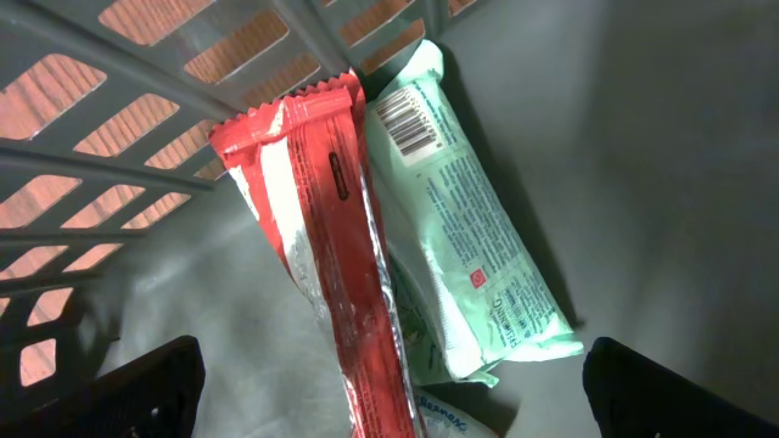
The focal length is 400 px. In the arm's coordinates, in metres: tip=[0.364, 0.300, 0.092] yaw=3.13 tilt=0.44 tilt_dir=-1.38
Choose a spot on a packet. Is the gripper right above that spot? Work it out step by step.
Packet: pixel (496, 320)
Spot straight below the gripper: (394, 337)
Gap right in the picture: about 0.033 m
Gap up in the picture: about -0.002 m
Picture right, in the arm's axes = (cos(yaw), sin(yaw)) = (cos(3.13), sin(3.13)) = (-1.000, 0.012)
Picture up, in the arm's axes = (-sin(yaw), cos(yaw)) = (-0.012, -1.000)
Move = gap right * picture right + gap up * picture up = 0.033 * (-1.000, 0.012) + (-0.002) * (-0.012, -1.000) = (-0.033, 0.002) m
Goal = tip + move = (0.364, 0.300) + (-0.033, 0.002) = (0.331, 0.302) m
Distance to move = sqrt((-0.033)^2 + 0.002^2) = 0.033 m
Lined up (within 0.02 m)? 0.033 >= 0.02, so no
